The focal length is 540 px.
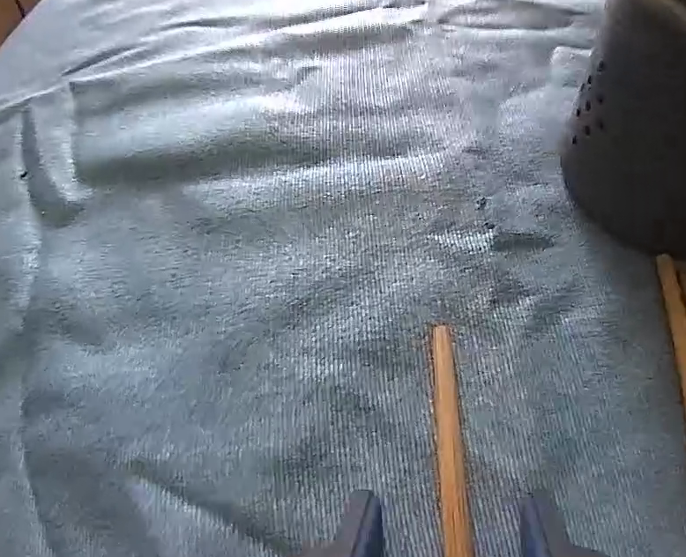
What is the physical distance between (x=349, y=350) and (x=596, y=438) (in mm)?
74

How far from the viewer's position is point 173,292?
0.17 metres

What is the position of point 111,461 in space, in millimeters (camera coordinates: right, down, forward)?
(-69, 49, 141)

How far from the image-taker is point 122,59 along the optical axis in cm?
27.2

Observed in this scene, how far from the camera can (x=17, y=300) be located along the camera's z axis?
0.18m

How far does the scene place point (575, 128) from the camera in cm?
17.0

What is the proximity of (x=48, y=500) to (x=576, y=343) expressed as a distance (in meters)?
0.17

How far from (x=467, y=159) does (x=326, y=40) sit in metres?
0.11

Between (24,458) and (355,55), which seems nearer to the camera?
(24,458)

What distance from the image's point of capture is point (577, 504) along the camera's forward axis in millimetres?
121

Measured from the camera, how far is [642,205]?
15.3cm

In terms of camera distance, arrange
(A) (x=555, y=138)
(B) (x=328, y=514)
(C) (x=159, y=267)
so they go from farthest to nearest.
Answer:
(A) (x=555, y=138) > (C) (x=159, y=267) > (B) (x=328, y=514)

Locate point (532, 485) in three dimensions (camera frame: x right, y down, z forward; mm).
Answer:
(48, 53, 126)

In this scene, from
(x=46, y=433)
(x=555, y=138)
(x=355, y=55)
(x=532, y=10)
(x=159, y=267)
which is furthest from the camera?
(x=532, y=10)

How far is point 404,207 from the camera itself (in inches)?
7.21

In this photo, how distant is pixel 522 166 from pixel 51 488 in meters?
0.19

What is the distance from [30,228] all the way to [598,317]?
219 millimetres

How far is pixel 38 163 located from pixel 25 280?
73 millimetres

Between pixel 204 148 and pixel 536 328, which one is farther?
pixel 204 148

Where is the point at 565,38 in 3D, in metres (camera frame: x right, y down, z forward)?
(0.108, -0.131, 0.249)

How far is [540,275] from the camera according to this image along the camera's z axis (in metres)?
0.16

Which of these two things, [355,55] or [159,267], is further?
[355,55]

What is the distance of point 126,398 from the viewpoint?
0.15m
